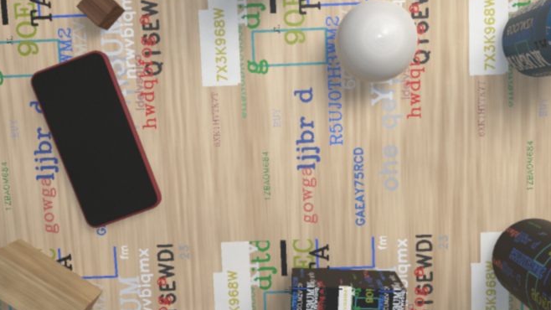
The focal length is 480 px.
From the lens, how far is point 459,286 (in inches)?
17.48

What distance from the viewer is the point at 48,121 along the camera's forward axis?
434 mm

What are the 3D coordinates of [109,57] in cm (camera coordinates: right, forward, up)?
(-14.8, 43.5, 8.7)

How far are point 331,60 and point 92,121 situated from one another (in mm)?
219

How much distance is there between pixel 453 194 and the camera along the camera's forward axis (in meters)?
0.436

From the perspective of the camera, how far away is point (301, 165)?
438 millimetres

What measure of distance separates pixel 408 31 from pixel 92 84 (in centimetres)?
27.2

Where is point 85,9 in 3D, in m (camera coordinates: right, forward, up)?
(-0.158, 0.408, 0.122)

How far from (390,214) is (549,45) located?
18.9 cm

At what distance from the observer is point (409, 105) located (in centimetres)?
43.0

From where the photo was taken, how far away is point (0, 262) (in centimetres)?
41.8

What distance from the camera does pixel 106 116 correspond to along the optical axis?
1.416 feet

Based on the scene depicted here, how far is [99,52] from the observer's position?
0.427m
